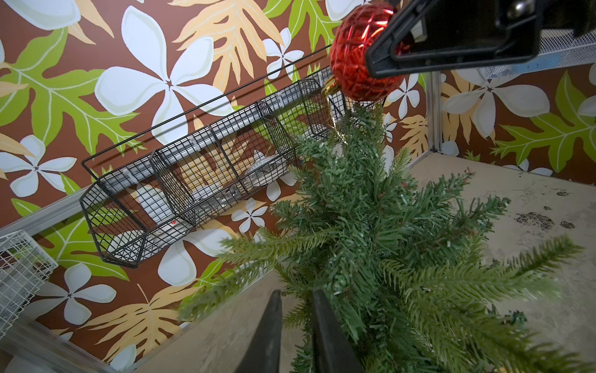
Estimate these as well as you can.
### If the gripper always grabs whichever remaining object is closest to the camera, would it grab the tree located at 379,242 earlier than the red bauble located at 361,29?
no

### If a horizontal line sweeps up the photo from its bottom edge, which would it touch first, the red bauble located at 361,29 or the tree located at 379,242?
the tree

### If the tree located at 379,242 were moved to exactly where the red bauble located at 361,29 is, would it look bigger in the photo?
yes

